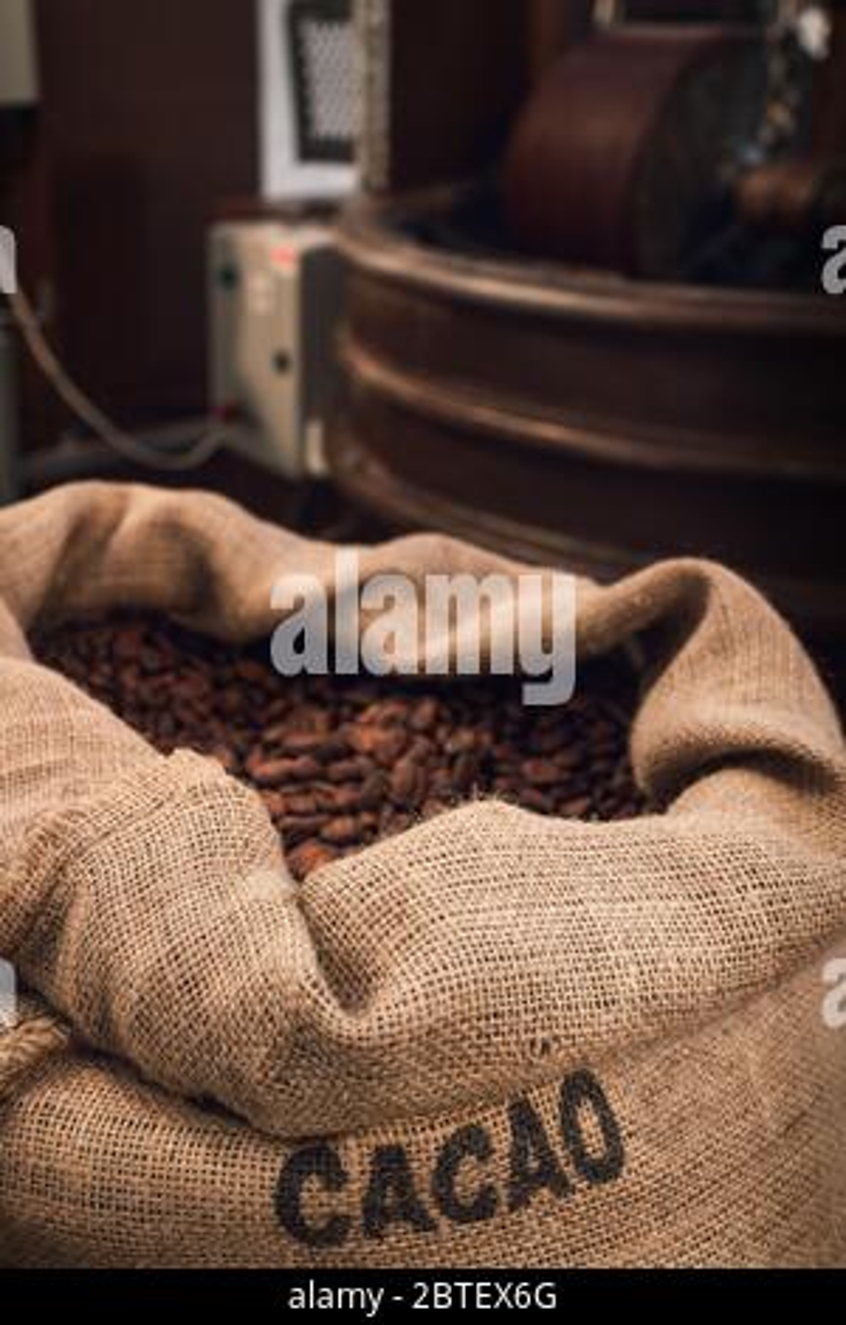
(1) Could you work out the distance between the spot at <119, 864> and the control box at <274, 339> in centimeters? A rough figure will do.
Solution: 173
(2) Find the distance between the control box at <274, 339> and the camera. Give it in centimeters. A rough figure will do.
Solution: 263
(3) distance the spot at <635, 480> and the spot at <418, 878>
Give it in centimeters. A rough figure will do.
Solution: 97
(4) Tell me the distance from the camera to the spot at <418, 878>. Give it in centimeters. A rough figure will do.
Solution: 96
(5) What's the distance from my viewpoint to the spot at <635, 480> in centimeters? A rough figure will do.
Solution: 188
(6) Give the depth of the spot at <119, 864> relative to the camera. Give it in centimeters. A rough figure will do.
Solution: 96
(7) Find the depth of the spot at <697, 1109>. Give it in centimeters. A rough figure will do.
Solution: 98
